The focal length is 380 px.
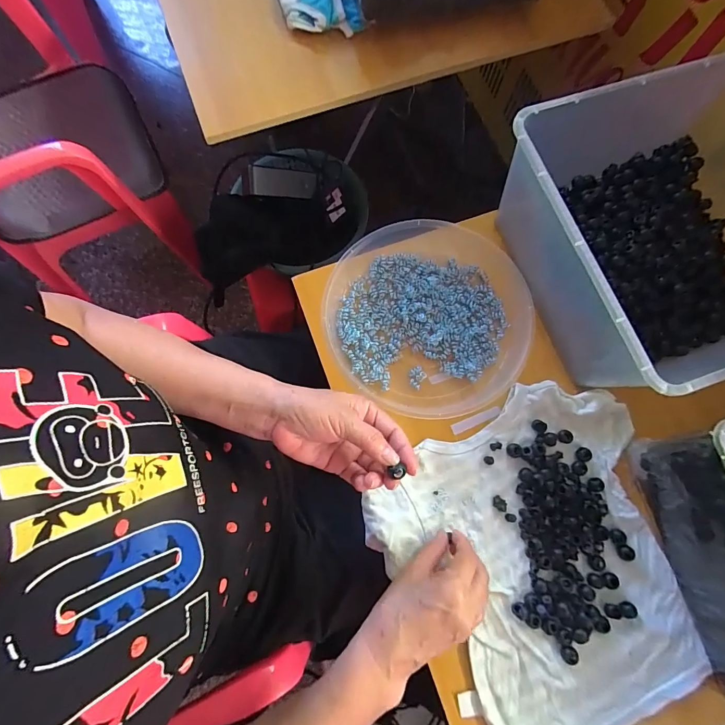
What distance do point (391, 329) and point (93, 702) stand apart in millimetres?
378

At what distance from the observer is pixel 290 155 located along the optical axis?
704 millimetres

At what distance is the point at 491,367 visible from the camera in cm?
44.8

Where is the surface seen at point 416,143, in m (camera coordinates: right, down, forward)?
(0.151, -0.604, 1.057)

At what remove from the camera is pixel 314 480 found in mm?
488

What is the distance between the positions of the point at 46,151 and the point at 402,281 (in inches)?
21.26

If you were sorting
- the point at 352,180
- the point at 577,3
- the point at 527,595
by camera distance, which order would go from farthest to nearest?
1. the point at 352,180
2. the point at 577,3
3. the point at 527,595

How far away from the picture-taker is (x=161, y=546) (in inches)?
9.70

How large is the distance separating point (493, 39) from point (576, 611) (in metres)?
0.689

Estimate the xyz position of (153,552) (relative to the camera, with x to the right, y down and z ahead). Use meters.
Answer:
(-0.131, 0.119, 0.241)

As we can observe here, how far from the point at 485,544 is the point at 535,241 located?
38.4cm

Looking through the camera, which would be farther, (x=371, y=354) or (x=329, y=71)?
(x=329, y=71)

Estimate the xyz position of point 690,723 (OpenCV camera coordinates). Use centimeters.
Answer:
(32.5, 35.6, 38.4)

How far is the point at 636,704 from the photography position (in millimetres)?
378

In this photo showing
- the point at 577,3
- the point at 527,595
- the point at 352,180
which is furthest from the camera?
the point at 352,180

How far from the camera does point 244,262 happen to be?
63.9 centimetres

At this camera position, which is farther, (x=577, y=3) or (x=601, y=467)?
(x=577, y=3)

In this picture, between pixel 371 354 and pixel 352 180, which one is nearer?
pixel 371 354

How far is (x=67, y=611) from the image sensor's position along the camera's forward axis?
18.9cm

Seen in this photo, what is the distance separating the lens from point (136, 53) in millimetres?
1236

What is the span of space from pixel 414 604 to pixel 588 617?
193mm

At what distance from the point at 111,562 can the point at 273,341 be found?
351mm

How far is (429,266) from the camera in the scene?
1.566 feet
